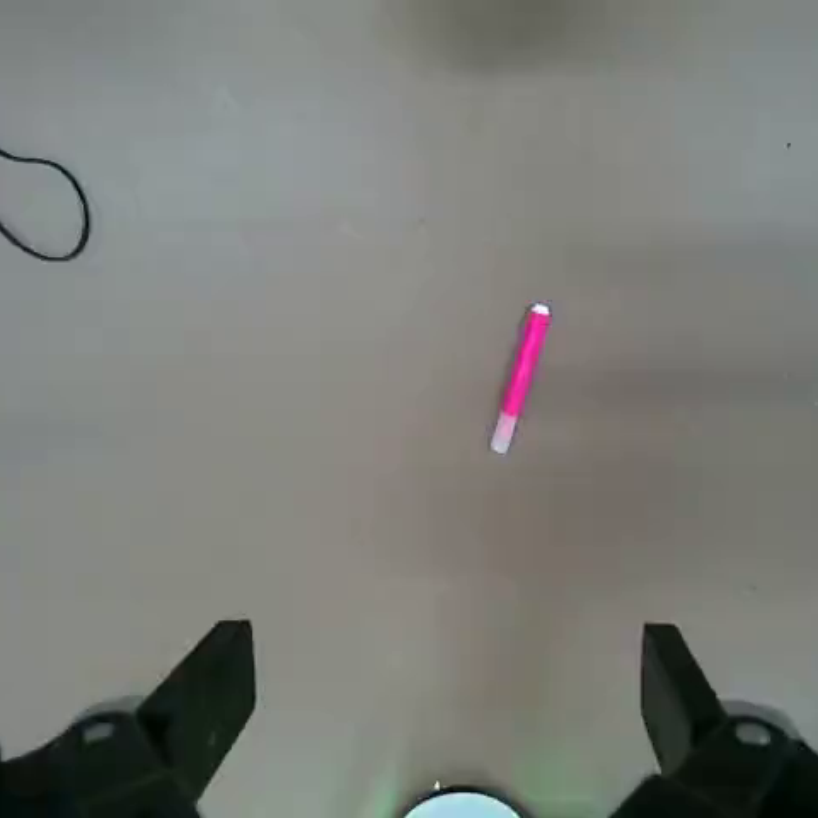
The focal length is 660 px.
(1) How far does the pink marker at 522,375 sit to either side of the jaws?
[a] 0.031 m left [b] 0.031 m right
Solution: b
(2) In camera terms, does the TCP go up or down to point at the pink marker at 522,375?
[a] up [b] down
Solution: a
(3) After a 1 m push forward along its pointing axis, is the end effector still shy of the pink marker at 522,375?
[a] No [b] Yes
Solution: a
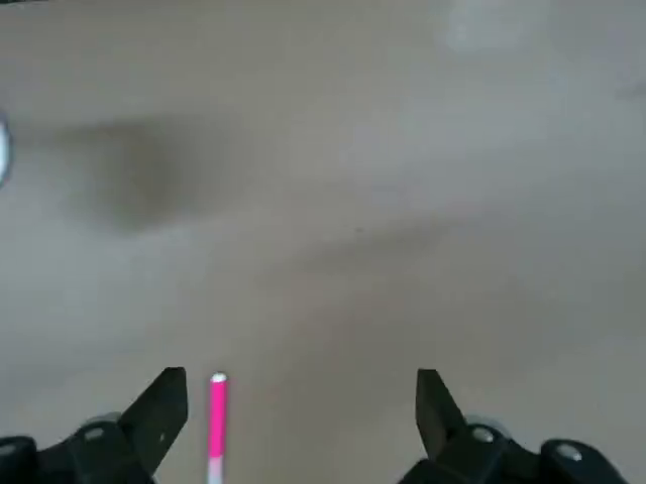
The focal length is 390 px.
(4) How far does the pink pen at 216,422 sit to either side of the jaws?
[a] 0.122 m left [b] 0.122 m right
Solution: a
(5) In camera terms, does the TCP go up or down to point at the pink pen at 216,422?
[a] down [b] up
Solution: a
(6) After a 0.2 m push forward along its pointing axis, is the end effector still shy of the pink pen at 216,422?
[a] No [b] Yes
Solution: b
